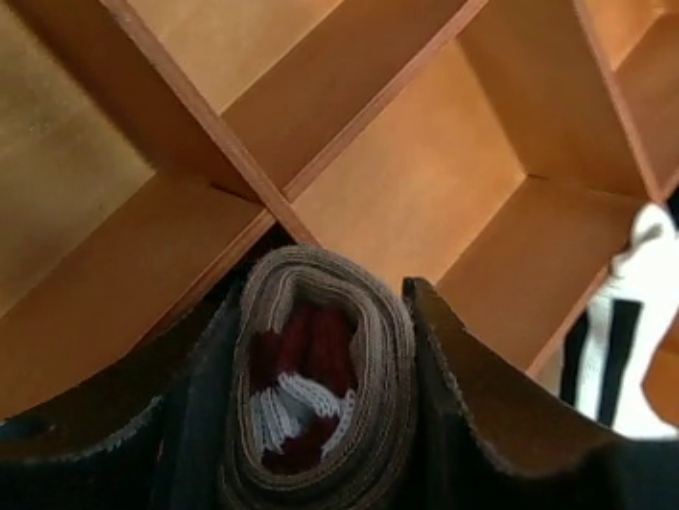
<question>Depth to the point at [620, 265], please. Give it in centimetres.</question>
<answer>20.1</answer>
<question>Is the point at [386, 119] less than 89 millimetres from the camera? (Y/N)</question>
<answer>N</answer>
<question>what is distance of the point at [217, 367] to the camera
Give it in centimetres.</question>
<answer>10.1</answer>
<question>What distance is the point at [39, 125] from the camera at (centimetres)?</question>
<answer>15.7</answer>
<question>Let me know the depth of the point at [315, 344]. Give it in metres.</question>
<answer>0.109</answer>
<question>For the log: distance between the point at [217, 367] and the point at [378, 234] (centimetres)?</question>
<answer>11.8</answer>
